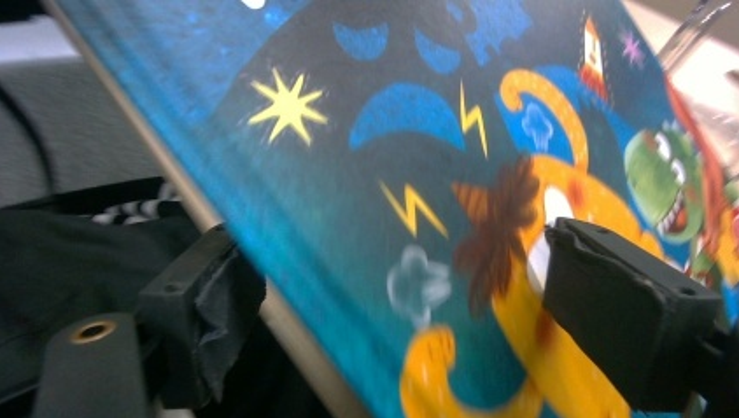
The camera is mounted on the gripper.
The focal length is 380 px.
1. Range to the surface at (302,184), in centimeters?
10.2cm.
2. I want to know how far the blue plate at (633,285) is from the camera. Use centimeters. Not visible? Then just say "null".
null
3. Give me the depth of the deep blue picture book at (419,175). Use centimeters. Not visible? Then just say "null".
11.7cm.
